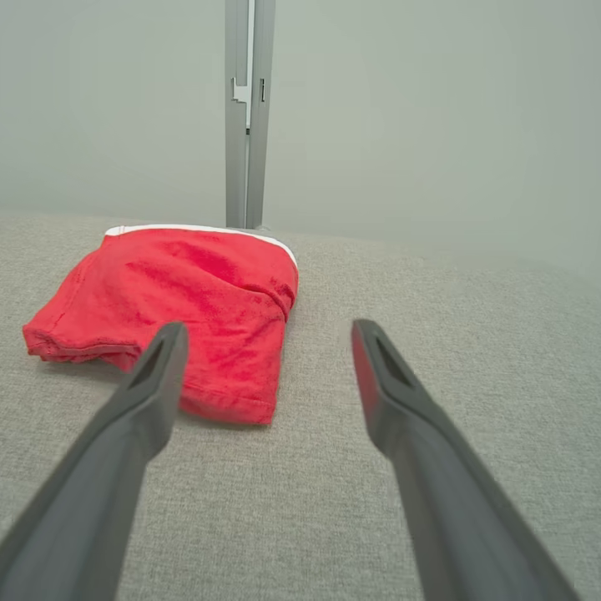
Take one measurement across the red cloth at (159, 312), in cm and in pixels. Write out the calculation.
Physical size ~ 15.7 cm
Edges: (57, 293), (283, 336)
Size in pixels = sqrt((283 - 57)**2 + (336 - 293)**2) = 230 px
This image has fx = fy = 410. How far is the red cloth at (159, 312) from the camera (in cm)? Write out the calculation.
Distance = focal length * physical size / size in pixels = 410 * 15.7 / 230 = 28.0 cm
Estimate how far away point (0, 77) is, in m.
0.725
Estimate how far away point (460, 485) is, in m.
0.064
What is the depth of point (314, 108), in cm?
70.7
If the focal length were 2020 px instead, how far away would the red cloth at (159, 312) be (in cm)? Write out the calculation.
Distance = focal length * physical size / size in pixels = 2020 * 15.7 / 230 = 137.9 cm
